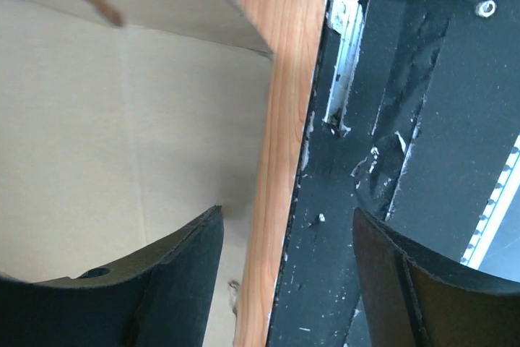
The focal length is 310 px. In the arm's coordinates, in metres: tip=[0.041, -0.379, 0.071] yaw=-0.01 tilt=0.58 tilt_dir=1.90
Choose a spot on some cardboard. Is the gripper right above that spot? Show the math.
Cardboard: pixel (122, 108)
Where the gripper would land: (307, 172)
Offset right in the image ≈ -0.128 m
Offset up in the image ≈ 0.037 m
Image right, in the arm's axes = (cos(yaw), sin(yaw)) = (cos(-0.01), sin(-0.01)) = (1.000, -0.010)
Image up, in the arm's axes = (-sin(yaw), cos(yaw)) = (0.010, 1.000)
Move = offset right × image right + offset up × image up = -0.128 × (1.000, -0.010) + 0.037 × (0.010, 1.000) = (-0.128, 0.038) m
New position = tip + move = (0.041, -0.379) + (-0.128, 0.038) = (-0.087, -0.341) m
Distance to move = √((-0.128)² + 0.038²) = 0.134 m
Lined up (within 0.02 m)? 0.134 ≥ 0.02, so no
